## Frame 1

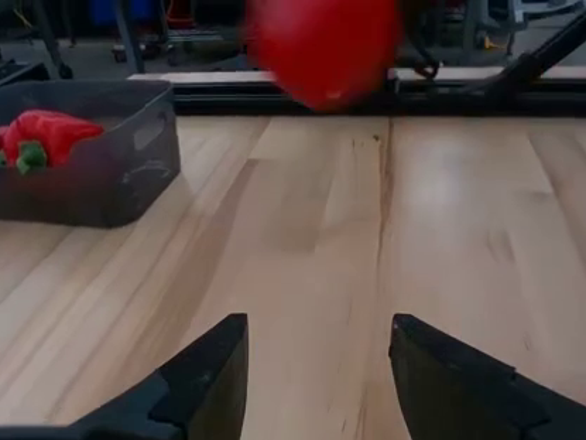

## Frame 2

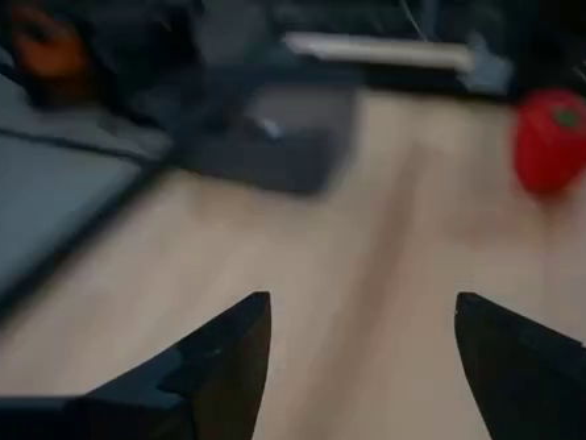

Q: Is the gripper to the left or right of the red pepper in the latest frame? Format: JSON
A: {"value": "left"}
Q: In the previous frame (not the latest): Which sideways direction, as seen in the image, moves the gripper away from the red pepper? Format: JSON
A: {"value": "right"}
